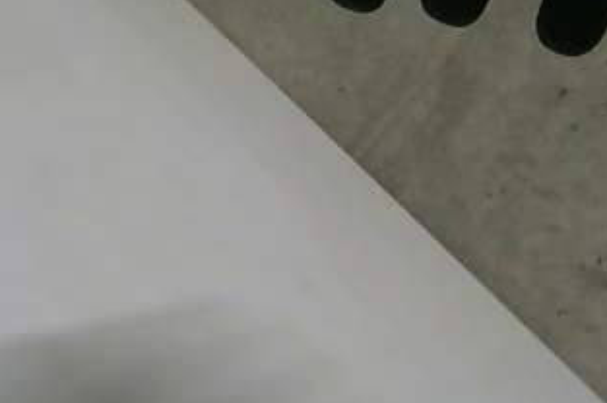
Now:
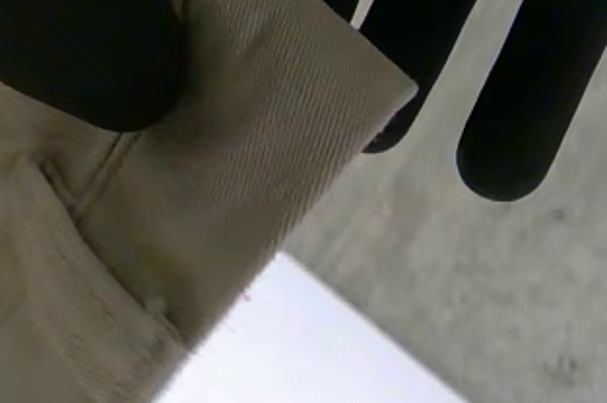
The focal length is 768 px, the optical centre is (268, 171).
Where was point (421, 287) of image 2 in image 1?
[461, 176]
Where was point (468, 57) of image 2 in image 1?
out of view
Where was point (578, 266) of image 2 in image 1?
out of view
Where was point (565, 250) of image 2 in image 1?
out of view
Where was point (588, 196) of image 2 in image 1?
out of view
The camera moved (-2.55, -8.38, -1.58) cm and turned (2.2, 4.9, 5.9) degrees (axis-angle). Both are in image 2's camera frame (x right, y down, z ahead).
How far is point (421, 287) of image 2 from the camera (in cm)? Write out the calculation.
In image 1: (461, 176)
Lens distortion: small
Without the rotation = (461, 176) rotated by (-2.2, -4.9, -5.9) degrees = (394, 189)
Parallax in y = 189 − 287 = -98 px
Pixels from centre = 189 − 171 = 18 px
Depth = (focal length × move down − pixels from centre × move ahead) ÷ parallax = (768 × (-8.38) − 18 × (-1.58)) ÷ (-98) = (-6435.84 − (-28.44)) ÷ (-98) = -6407.4 ÷ (-98) = 65.4 cm
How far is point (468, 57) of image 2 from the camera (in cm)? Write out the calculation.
In image 1: out of view, so can't triangulate
Depth by eye ≈ 62.8 cm
